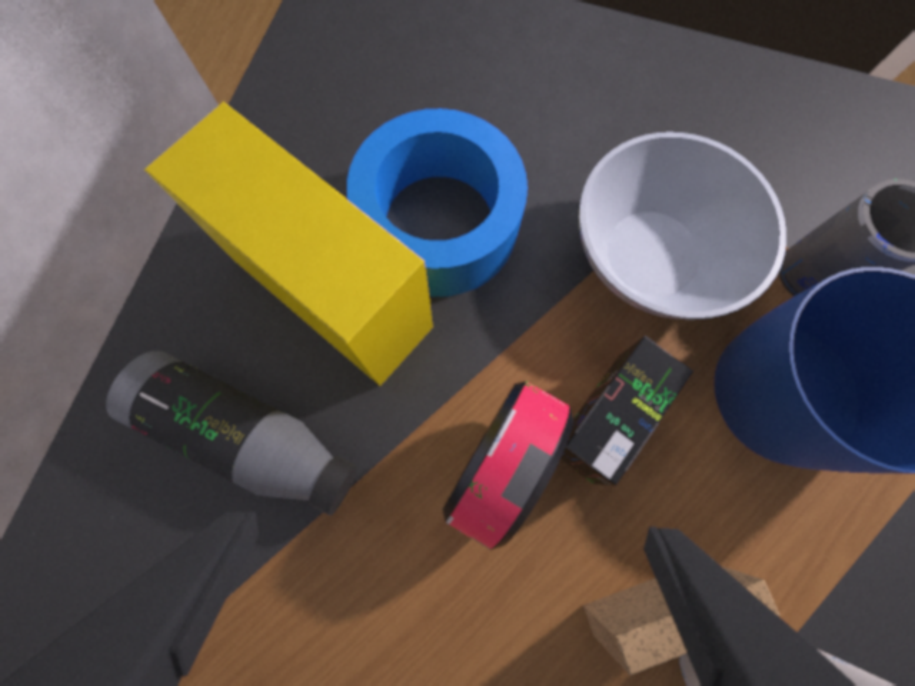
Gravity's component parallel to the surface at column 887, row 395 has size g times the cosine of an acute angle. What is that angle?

6 degrees.

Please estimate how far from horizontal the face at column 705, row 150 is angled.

75 degrees.

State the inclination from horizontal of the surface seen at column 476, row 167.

90 degrees.

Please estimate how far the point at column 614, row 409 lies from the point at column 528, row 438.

3 inches.

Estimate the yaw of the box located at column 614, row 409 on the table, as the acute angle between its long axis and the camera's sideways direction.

52 degrees.

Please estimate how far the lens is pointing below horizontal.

75 degrees.

